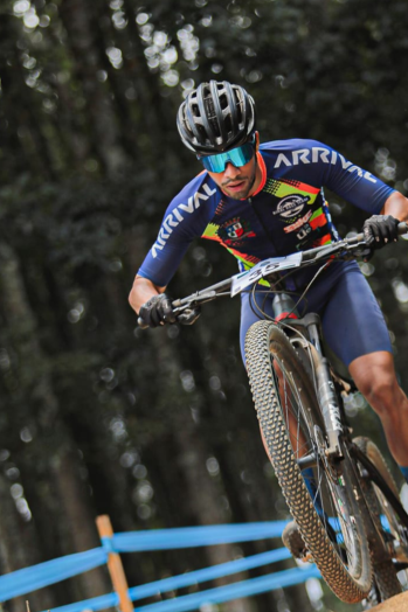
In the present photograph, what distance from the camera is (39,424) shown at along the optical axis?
1477cm

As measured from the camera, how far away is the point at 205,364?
54.0 ft

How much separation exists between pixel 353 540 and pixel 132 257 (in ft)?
32.7

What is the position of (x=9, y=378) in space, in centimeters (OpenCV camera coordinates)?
(-277, 105, 1531)

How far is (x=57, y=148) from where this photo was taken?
68.5 feet

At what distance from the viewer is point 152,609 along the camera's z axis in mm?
8730

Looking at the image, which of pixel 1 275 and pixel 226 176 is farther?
pixel 1 275

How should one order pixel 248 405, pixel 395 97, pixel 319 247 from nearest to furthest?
1. pixel 319 247
2. pixel 395 97
3. pixel 248 405

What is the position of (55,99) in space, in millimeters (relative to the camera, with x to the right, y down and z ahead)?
(-2583, -3601, 18917)

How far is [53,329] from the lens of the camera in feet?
57.2

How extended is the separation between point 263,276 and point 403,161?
9844mm

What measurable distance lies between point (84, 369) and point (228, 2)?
5223mm

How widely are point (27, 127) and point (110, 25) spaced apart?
303cm

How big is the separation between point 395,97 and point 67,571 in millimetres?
8646

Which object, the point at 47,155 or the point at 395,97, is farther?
the point at 47,155

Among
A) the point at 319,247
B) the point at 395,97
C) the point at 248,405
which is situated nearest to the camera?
the point at 319,247

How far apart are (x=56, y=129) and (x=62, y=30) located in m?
2.54

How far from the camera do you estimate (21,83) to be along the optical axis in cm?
1824

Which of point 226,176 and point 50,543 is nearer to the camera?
point 226,176

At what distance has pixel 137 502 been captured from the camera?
22.1 m

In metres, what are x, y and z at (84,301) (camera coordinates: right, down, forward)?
(-1.91, -0.06, 17.16)

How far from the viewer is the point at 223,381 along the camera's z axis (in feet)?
53.5

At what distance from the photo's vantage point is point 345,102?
45.2 feet
